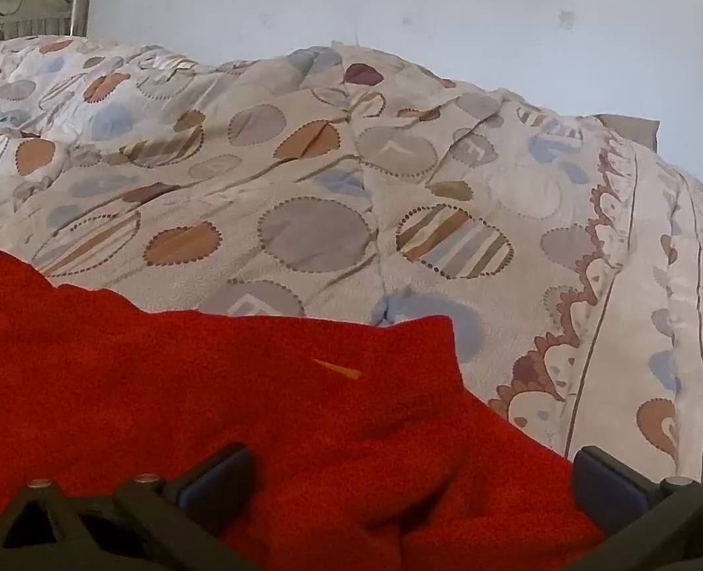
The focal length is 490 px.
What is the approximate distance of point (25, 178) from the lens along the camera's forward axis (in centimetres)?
39.3

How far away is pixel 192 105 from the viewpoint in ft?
1.576

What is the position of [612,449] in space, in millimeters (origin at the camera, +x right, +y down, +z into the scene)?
(96, 60, 157)

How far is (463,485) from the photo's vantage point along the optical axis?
4.46 inches

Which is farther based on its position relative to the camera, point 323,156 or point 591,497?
point 323,156

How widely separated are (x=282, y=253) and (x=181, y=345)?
13.8 cm

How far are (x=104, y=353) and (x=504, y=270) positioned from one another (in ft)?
0.738

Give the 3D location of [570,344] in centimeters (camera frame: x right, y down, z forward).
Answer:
(10.9, 2.8, 22.9)

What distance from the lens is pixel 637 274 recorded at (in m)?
0.279

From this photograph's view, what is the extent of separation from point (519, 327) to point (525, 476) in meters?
0.132

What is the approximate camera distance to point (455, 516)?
10.6cm

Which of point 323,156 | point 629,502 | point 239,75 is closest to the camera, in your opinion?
point 629,502

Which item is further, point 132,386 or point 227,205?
point 227,205

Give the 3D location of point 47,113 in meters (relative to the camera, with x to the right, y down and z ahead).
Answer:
(-0.373, -0.214, 0.493)

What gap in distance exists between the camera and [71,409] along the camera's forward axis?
12.4cm

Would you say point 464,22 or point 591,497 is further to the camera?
point 464,22

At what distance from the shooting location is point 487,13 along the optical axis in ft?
3.545

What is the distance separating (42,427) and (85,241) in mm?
200

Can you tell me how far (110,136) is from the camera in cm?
45.3

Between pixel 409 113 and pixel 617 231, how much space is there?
22.3 cm

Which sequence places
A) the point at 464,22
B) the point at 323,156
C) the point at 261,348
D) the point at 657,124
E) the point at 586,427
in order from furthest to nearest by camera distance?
the point at 464,22
the point at 657,124
the point at 323,156
the point at 586,427
the point at 261,348

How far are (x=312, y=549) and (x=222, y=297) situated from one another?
16.6 centimetres

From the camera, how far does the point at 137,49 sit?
0.568 metres
